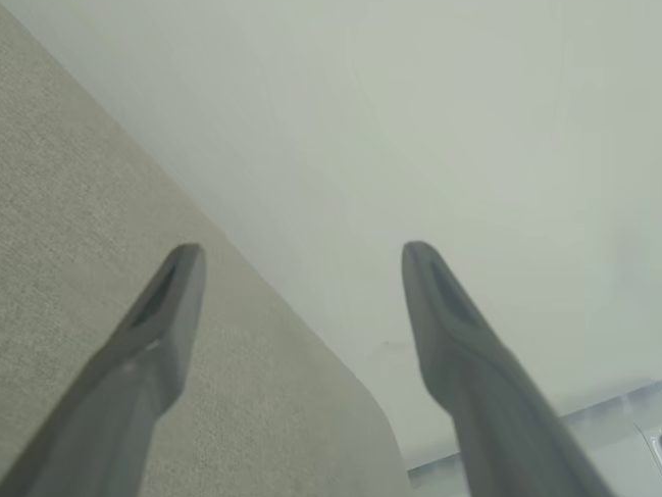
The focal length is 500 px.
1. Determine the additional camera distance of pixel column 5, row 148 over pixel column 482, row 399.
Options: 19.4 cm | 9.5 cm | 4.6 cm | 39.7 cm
19.4 cm
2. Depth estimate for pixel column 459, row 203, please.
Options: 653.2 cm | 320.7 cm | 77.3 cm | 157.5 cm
77.3 cm
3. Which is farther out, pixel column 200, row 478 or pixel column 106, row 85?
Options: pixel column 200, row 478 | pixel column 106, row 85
pixel column 106, row 85
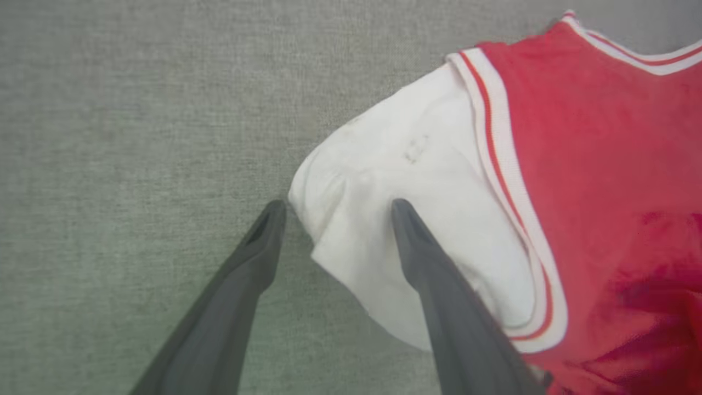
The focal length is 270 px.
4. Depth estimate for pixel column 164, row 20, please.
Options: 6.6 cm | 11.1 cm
11.1 cm
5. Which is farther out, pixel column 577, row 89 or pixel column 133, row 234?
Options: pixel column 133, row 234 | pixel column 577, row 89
pixel column 577, row 89
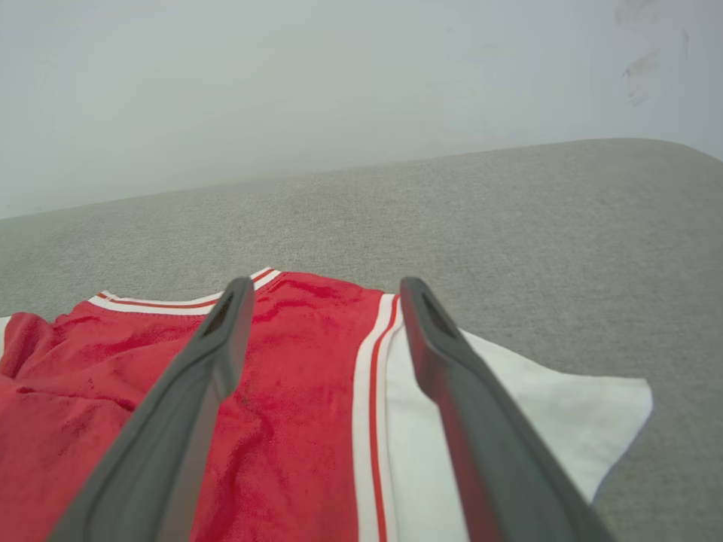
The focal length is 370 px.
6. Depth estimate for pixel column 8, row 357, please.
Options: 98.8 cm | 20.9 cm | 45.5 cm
20.9 cm
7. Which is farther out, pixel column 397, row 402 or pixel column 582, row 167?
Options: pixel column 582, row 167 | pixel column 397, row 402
pixel column 582, row 167
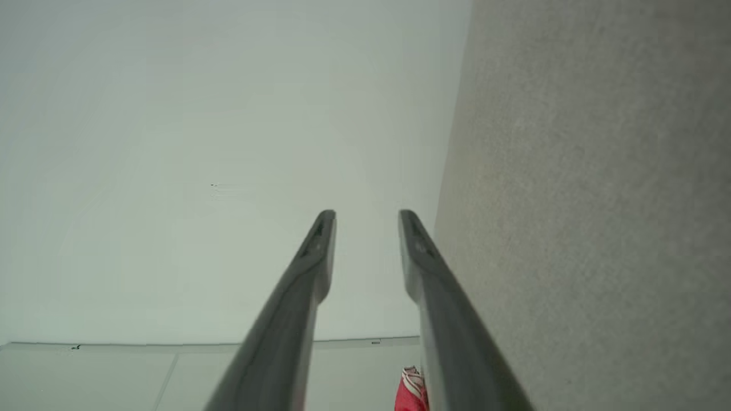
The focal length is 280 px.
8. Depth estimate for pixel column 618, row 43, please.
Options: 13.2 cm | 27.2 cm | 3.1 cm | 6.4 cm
13.2 cm
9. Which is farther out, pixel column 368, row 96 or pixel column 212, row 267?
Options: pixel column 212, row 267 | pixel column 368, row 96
pixel column 212, row 267
